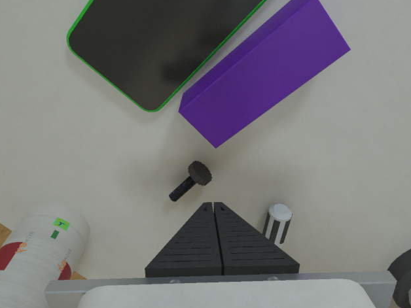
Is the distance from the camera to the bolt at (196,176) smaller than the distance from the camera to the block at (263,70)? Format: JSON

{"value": false}

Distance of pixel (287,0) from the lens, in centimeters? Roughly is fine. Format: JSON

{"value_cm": 18}

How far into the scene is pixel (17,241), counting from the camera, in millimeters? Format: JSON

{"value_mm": 234}

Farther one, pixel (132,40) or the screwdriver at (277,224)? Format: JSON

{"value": "screwdriver at (277,224)"}

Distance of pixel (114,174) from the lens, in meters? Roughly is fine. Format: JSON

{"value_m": 0.25}

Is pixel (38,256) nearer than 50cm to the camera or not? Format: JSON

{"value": true}

